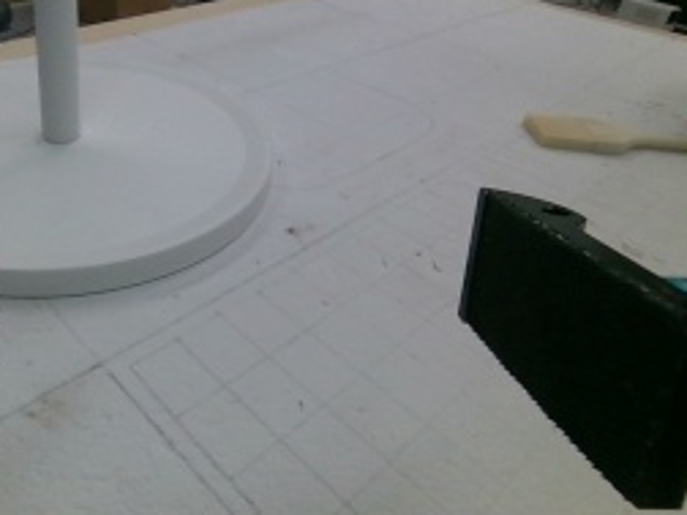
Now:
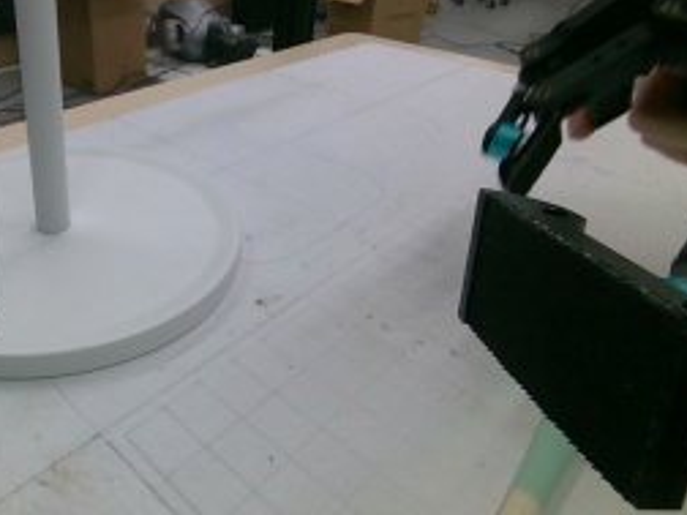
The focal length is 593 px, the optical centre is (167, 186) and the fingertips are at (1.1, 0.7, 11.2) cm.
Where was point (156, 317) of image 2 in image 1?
[172, 239]
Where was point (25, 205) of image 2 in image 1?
[31, 114]
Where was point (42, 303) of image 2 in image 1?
[42, 217]
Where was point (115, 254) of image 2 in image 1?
[129, 170]
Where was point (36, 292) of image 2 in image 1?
[36, 205]
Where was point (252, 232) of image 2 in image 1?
[284, 157]
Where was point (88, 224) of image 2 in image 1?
[100, 137]
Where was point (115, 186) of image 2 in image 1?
[133, 100]
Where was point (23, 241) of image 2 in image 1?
[26, 149]
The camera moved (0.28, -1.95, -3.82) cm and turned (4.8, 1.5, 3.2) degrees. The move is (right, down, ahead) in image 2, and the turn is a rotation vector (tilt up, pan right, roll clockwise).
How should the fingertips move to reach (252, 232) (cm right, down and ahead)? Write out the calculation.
Same point in image 1: (284, 157)
Lens distortion: small
Corrected for the turn = (284, 157) rotated by (-4.8, -1.5, -3.2) degrees = (267, 201)
Disparity in y = 201 - 232 = -31 px
Pixels from centre = 201 - 186 = 15 px
Depth = (focal length * move down - pixels from centre * move ahead) / disparity = (593 * (-1.95) - 15 * (-3.82)) / (-31) = (-1156.35 - (-57.3)) / (-31) = -1099.05 / (-31) = 35.5 cm
Right of the camera = (x - centre x) * depth / focal length = (252 - 167) * 35.5 / 593 = 5.1 cm
Down from the camera = (y - centre y) * depth / focal length = (232 - 186) * 35.5 / 593 = 2.8 cm
Offset = (right, down, depth) - fingertips = (5.1, 2.8, 35.5) - (1.1, 0.7, 11.2) = (4.0, 2.1, 24.3) cm
Between the fingers? no
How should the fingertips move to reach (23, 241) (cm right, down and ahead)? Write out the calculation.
Same point in image 1: (26, 149)
Lens distortion: small
Corrected for the turn = (26, 149) rotated by (-4.8, -1.5, -3.2) degrees = (9, 207)
Disparity in y = 207 - 241 = -34 px
Pixels from centre = 207 - 186 = 21 px
Depth = (focal length * move down - pixels from centre * move ahead) / disparity = (593 * (-1.95) - 21 * (-3.82)) / (-34) = (-1156.35 - (-80.22)) / (-34) = -1076.13 / (-34) = 31.7 cm
Right of the camera = (x - centre x) * depth / focal length = (23 - 167) * 31.7 / 593 = -7.7 cm
Down from the camera = (y - centre y) * depth / focal length = (241 - 186) * 31.7 / 593 = 2.9 cm
Offset = (right, down, depth) - fingertips = (-7.7, 2.9, 31.7) - (1.1, 0.7, 11.2) = (-8.8, 2.2, 20.5) cm
Between the fingers? no
